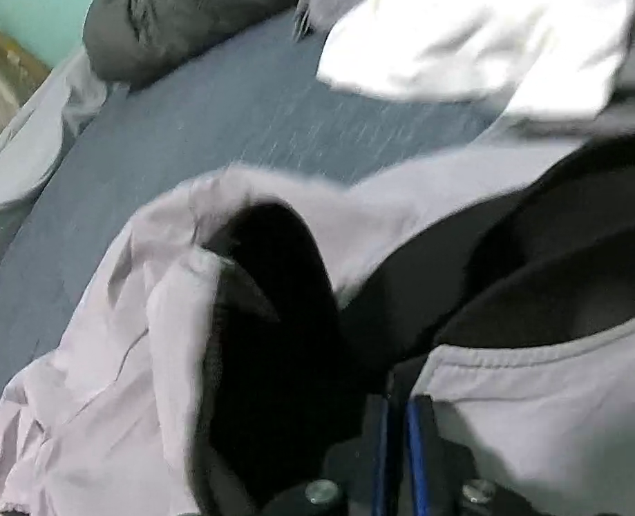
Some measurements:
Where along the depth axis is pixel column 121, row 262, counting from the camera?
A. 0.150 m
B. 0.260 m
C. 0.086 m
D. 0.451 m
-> B
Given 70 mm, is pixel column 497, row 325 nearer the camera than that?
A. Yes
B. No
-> B
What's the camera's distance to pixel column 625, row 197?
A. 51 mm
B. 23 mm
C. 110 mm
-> C
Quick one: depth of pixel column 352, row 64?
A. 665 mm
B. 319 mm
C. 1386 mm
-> B
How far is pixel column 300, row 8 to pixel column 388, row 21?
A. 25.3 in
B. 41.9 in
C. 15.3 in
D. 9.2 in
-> D
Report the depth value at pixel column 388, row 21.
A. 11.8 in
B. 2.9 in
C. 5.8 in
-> A
